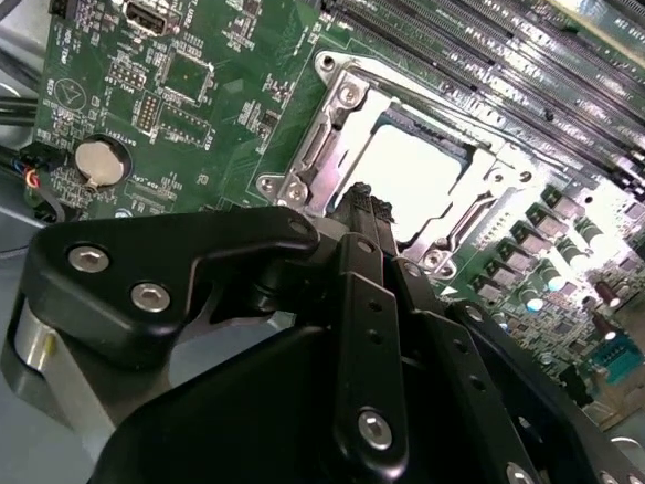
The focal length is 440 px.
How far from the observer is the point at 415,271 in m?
0.123

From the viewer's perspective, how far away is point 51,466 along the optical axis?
0.129 metres

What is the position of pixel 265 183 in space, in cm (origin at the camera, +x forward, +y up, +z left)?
(19.1, 2.5, 2.5)

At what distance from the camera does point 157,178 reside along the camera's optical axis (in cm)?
19.1

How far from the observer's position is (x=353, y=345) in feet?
0.252

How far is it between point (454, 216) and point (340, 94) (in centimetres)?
7.1

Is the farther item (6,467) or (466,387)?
(6,467)

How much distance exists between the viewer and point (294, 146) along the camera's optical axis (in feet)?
0.593

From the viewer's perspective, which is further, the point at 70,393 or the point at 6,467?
the point at 6,467

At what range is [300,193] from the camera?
186 mm

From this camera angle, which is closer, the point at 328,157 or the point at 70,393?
the point at 70,393

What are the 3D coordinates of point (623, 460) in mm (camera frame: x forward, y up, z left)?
(84, -43, -59)

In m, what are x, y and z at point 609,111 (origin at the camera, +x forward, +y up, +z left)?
(0.164, 0.050, -0.109)

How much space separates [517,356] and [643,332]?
0.141 meters

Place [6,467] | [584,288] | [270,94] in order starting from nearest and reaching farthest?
[6,467] → [270,94] → [584,288]

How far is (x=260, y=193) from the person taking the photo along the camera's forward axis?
7.59 inches

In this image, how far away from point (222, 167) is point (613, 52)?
0.154 m

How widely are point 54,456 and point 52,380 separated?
8.0 centimetres

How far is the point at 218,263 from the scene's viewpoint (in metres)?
0.090

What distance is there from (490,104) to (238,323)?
125mm

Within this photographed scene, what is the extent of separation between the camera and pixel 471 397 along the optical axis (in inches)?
3.02

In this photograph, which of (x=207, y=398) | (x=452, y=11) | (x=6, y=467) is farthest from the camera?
(x=452, y=11)

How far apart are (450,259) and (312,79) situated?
0.102m
